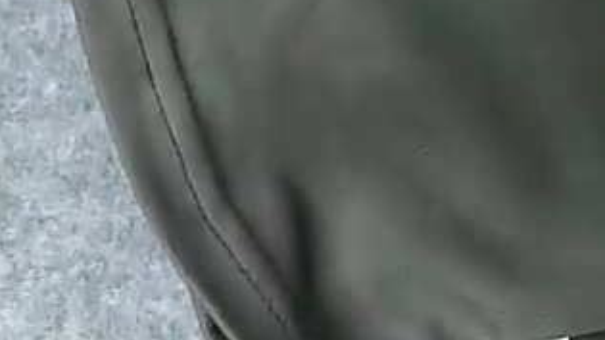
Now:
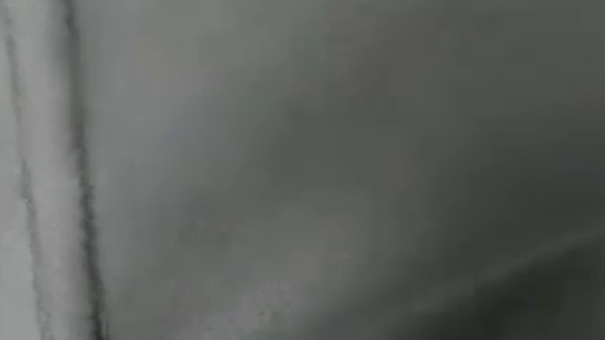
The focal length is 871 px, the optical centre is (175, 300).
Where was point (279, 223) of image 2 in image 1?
[338, 254]
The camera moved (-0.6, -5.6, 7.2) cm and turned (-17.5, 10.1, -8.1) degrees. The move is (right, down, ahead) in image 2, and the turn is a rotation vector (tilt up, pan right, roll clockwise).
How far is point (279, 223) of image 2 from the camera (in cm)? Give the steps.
In image 1: (338, 254)
Lens distortion: small
Without the rotation = (338, 254) rotated by (17.5, -10.1, 8.1) degrees = (212, -8)
Disparity in y = -8 - 223 = -231 px
Pixels from centre = -8 - 300 = -308 px
Depth = (focal length * move down - pixels from centre * move ahead) / disparity = (871 * (-5.6) - (-308) * 7.2) / (-231) = (-4877.6 - (-2217.6)) / (-231) = -2660 / (-231) = 11.5 cm
